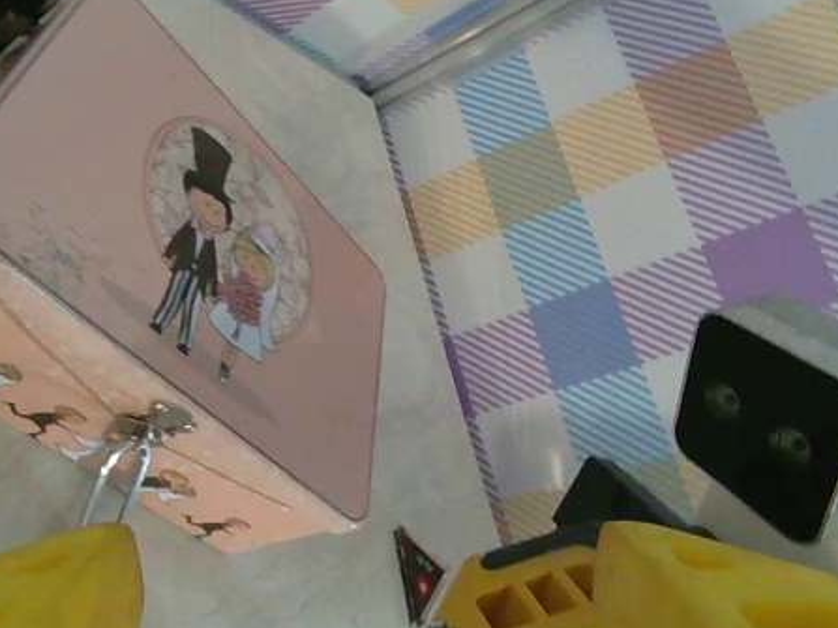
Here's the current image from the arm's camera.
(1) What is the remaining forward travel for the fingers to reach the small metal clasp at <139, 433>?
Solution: The forward offset of the small metal clasp at <139, 433> from the gripper's fingertips along the gripper's axis is 0.174 m.
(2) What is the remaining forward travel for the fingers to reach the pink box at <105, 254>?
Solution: The forward offset of the pink box from the gripper's fingertips along the gripper's axis is 0.188 m.
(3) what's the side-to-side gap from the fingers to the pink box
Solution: The sideways correction needed to align the end effector with the pink box is 0.097 m left.
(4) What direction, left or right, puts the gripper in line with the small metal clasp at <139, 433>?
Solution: From the hand's current position, the small metal clasp at <139, 433> is to the left.
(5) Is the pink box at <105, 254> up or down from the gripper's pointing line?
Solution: In the tool frame, the vertical direction toward the pink box at <105, 254> is down.
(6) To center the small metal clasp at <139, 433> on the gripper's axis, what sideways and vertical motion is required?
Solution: The sideways and vertical offset from the gripper's axis to the small metal clasp at <139, 433> is 0.090 m left and 0.113 m down.
